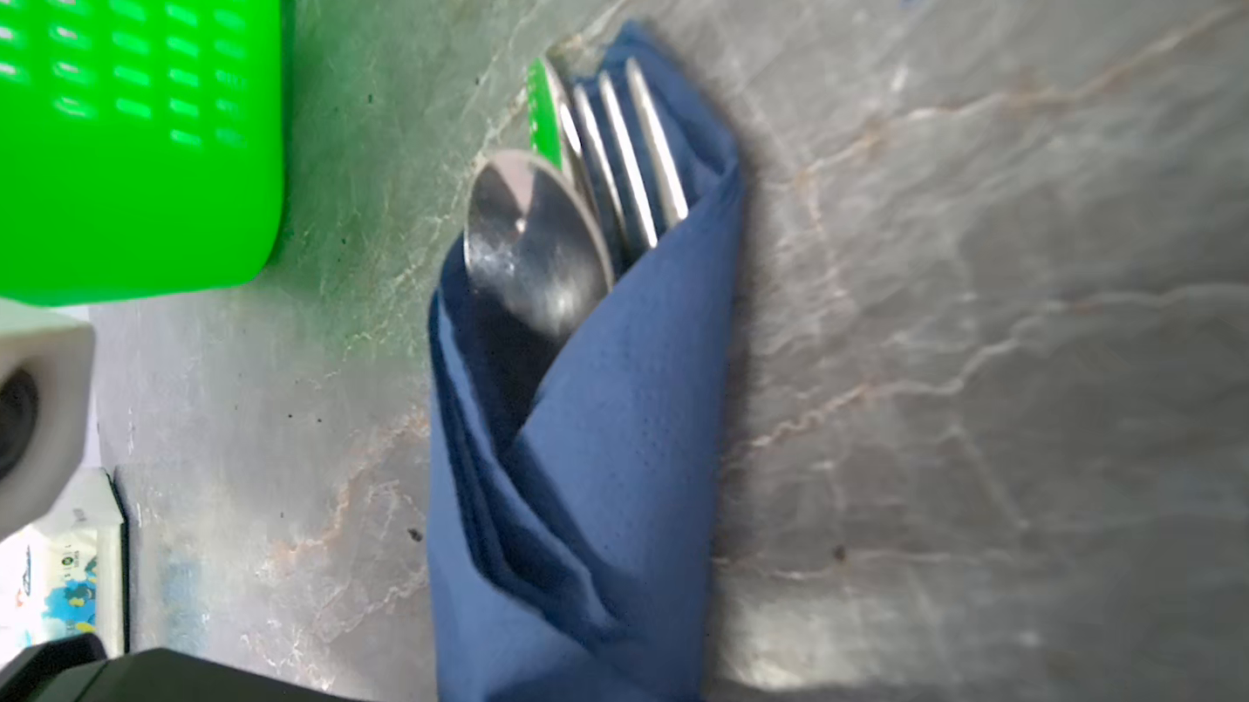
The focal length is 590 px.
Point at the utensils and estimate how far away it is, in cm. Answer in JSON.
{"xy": [552, 233], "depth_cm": 9.6}
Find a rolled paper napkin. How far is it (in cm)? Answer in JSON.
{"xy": [597, 486], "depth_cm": 8.8}
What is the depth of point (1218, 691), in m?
0.056
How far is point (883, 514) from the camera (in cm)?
7.5
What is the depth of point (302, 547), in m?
0.210
